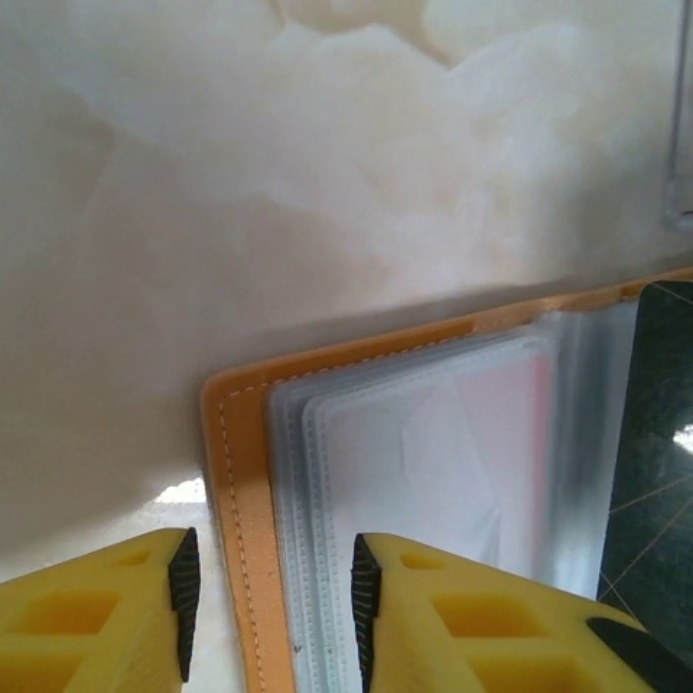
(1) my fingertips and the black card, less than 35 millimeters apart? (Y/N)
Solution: N.
